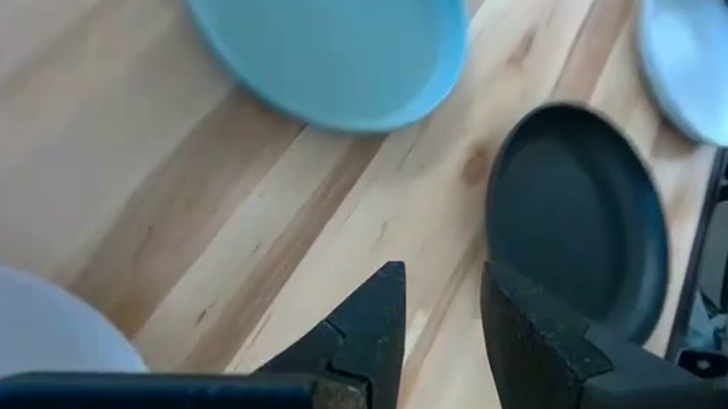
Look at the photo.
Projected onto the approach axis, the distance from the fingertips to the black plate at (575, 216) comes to 25 cm.
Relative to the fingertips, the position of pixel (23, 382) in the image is lower.
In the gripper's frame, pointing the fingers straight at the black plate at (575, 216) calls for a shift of 12 cm to the right and 8 cm down.
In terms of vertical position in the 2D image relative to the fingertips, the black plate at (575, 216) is further up.
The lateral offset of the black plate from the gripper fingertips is 12 cm to the right.
